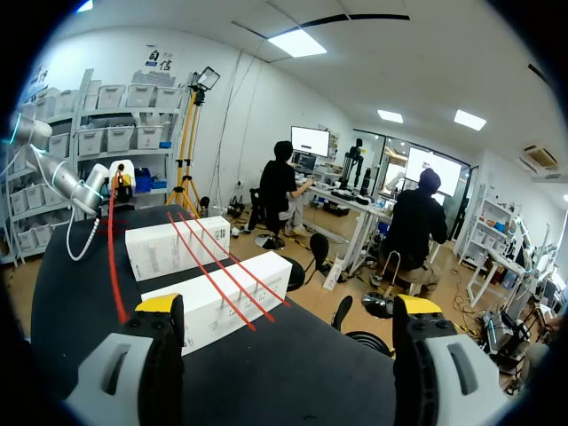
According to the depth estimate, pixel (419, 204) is 110.7 cm from the camera.
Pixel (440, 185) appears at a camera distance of 112.1 cm.
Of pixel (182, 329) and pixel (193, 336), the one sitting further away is pixel (193, 336).
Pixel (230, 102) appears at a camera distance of 231.1 cm.
